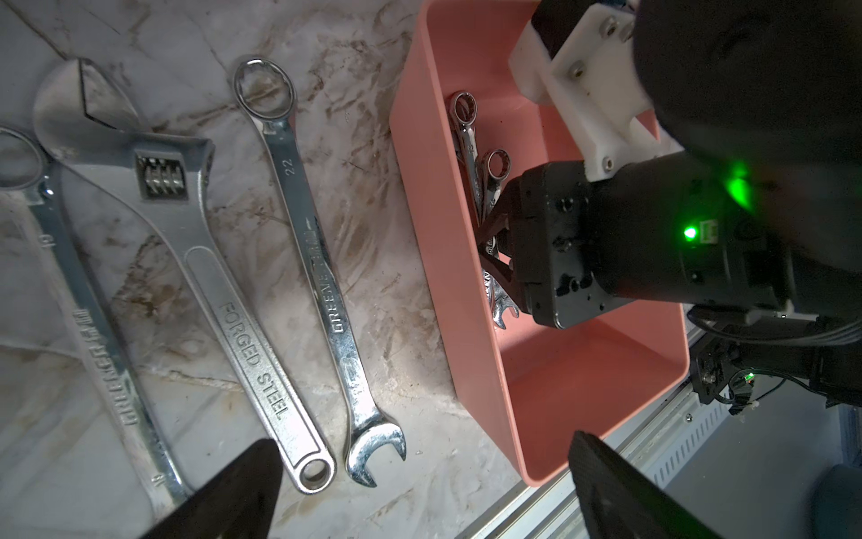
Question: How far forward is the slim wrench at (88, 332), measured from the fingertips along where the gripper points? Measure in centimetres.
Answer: Roughly 6.2 centimeters

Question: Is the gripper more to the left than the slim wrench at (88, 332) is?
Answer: No

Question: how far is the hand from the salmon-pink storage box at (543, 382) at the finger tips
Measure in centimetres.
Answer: Roughly 17.6 centimeters

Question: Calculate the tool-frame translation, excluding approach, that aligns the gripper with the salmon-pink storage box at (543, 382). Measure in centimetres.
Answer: 9.4 centimeters right, 9.1 centimeters down

